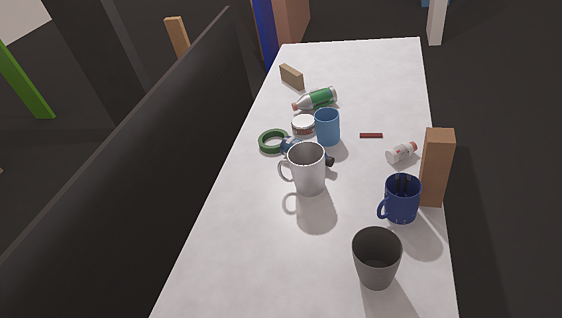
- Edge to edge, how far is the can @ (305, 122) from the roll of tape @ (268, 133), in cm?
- 2.7cm
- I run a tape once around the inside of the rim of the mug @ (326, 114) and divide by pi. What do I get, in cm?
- 7.2cm
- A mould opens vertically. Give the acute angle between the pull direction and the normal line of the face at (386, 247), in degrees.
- 83 degrees
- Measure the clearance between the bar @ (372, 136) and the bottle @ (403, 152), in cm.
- 8.1cm
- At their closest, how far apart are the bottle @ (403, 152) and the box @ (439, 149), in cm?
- 10.3cm
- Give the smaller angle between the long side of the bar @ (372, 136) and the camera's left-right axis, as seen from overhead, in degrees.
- 11 degrees
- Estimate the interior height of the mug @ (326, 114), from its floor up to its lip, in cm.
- 9.5cm
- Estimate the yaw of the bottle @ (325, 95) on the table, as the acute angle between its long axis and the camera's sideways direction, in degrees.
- 19 degrees
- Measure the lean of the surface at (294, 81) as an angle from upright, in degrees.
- 0 degrees
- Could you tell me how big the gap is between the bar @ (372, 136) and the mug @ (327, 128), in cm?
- 6.2cm
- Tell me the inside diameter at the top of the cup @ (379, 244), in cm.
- 9.6cm
